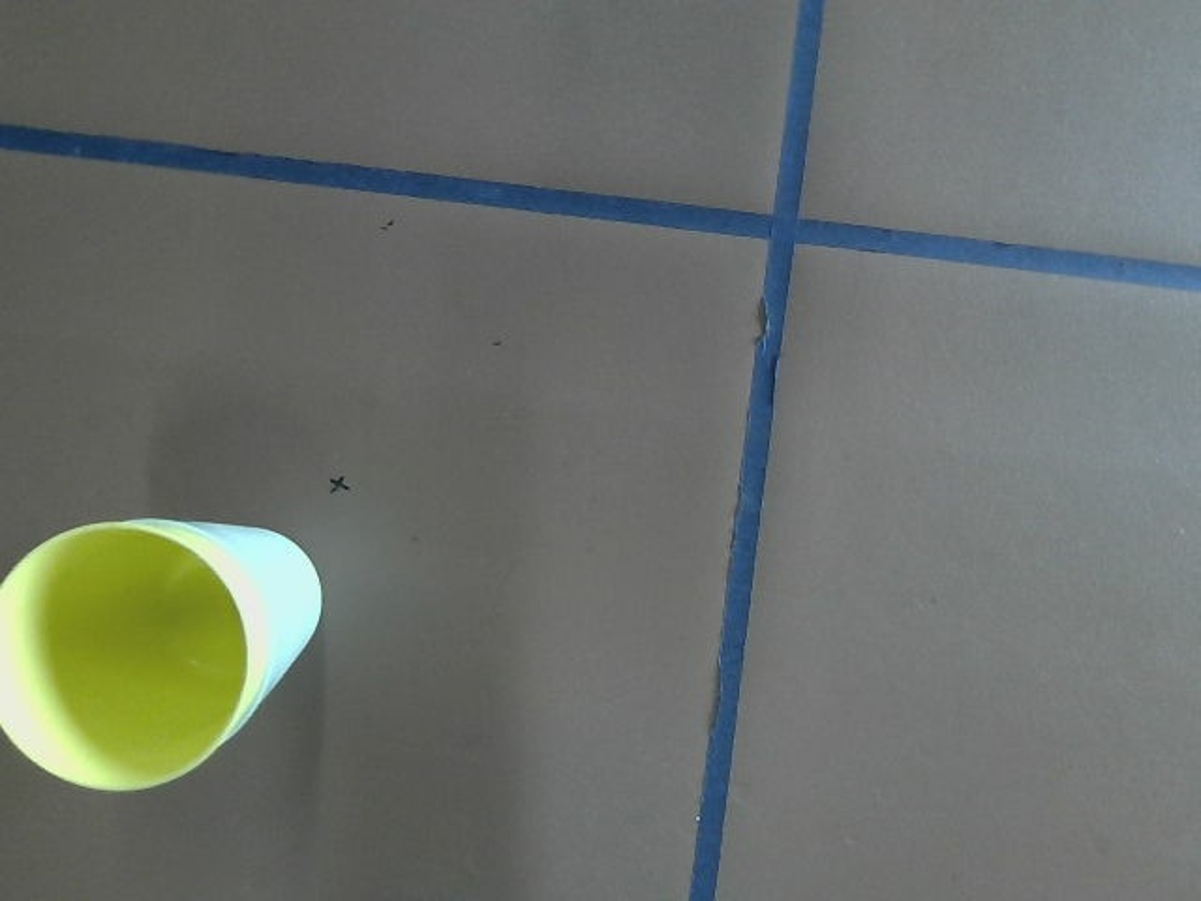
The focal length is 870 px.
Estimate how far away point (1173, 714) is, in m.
0.35
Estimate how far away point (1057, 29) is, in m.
0.35
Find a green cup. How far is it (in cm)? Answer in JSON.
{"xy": [147, 629], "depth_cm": 32.2}
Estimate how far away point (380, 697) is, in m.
0.35
